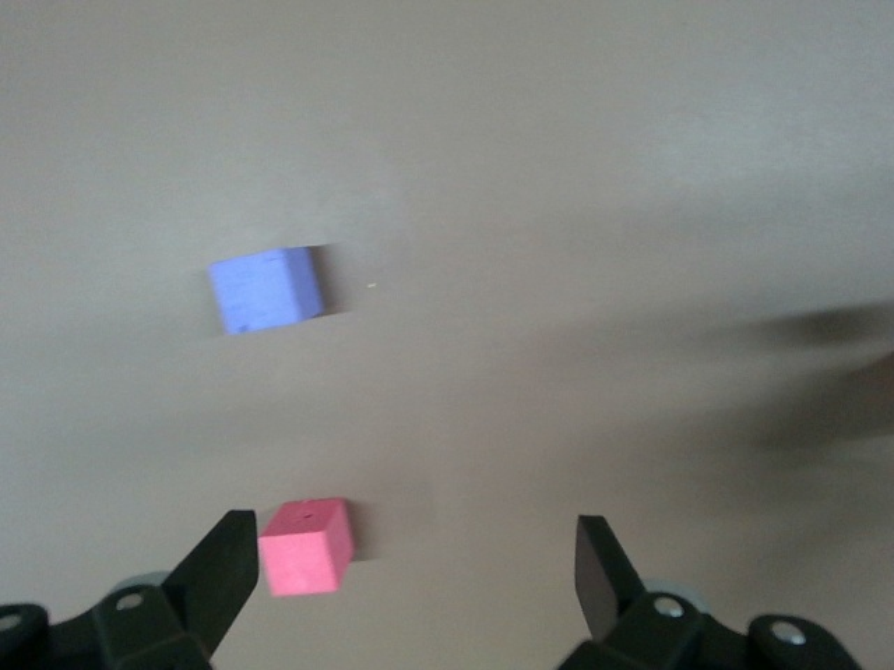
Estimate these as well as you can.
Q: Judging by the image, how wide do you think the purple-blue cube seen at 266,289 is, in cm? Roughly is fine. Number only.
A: 6
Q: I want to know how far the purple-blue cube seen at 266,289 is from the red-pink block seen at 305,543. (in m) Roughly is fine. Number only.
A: 0.22
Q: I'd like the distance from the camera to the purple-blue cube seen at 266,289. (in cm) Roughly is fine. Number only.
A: 42
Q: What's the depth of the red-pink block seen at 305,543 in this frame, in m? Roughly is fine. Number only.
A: 0.46
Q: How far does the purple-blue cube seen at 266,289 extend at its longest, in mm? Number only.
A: 83
